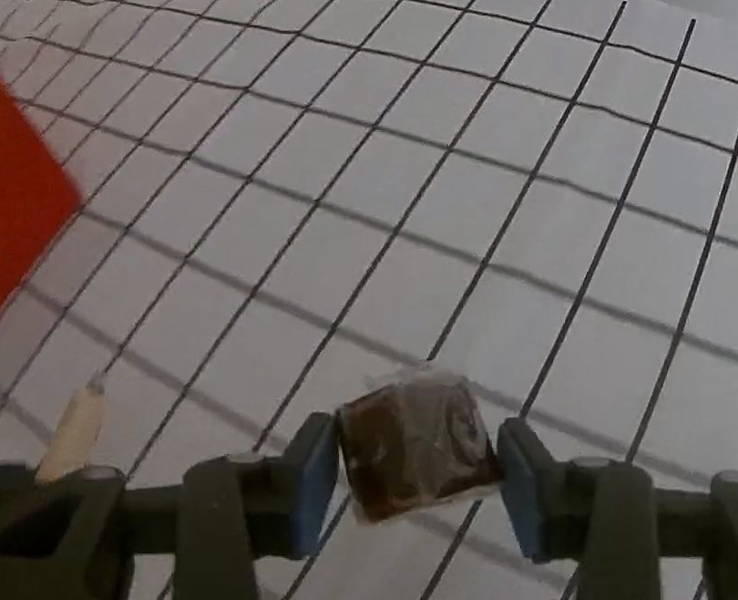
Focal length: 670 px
The point at 83,222 is how far from the point at 590,435?
A: 41.0 centimeters B: 23.6 centimeters
Answer: B
need distance the point at 721,89 to the point at 304,188
A: 26.7 centimeters B: 13.4 centimeters C: 18.9 centimeters
Answer: C
What's the depth of the point at 199,599 in this frame?
A: 2.7 centimeters B: 6.3 centimeters C: 9.6 centimeters D: 4.1 centimeters
Answer: B
Is it the case that the point at 304,188 lies farther from the camera than the point at 590,435?
A: Yes B: No
Answer: A
Tell me: the point at 678,220 or the point at 83,222, which is nearer the camera?
A: the point at 678,220 B: the point at 83,222
Answer: A
How far away from the viewer does the point at 721,89 sit?
A: 12.7 centimeters B: 26.2 centimeters C: 18.3 centimeters
Answer: B
From the camera's point of view, is the point at 192,233 more than 12 centimeters away?
A: No B: Yes
Answer: B
Distance from the point at 199,599 to the point at 192,233?
A: 154.9 centimeters B: 22.8 centimeters C: 43.2 centimeters D: 81.8 centimeters
Answer: B
